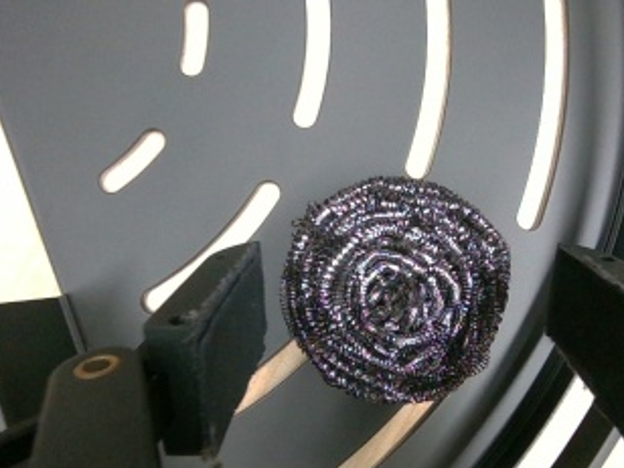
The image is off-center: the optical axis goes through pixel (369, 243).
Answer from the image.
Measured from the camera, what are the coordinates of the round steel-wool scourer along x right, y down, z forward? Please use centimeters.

(0.6, 0.7, 10.4)

